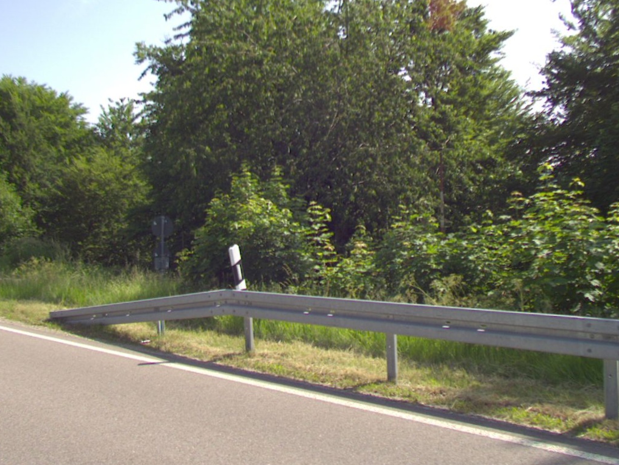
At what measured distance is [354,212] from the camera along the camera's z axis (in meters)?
21.7

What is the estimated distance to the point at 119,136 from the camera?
55.2 meters

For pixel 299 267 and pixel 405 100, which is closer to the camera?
pixel 299 267

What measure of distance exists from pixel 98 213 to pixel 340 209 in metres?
34.2

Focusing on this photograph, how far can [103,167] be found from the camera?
165ft

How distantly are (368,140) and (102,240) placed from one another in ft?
120

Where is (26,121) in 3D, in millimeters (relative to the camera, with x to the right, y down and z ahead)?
(-24271, -9214, 50348)

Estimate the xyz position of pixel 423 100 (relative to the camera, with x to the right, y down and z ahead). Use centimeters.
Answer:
(346, -393, 1882)

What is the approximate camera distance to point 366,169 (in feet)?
58.3

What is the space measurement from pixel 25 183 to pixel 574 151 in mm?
42454

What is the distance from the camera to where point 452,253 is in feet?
30.8

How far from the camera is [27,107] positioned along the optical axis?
53.7 metres

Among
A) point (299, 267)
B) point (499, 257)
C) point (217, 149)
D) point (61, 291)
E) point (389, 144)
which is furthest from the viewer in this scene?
point (217, 149)

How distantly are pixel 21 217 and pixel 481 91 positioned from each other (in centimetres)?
3673

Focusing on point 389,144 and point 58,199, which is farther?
point 58,199

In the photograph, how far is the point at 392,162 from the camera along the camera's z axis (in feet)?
65.0

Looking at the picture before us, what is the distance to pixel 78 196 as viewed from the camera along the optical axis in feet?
156

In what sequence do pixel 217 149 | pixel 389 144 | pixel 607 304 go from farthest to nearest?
pixel 217 149, pixel 389 144, pixel 607 304

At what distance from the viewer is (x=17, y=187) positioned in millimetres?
48869

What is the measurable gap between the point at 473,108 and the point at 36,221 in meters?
40.4

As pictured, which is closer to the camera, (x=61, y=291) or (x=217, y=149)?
(x=61, y=291)

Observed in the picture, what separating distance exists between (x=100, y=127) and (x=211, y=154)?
44.9 meters

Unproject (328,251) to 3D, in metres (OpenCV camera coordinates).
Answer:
(0.32, 0.32, 10.76)
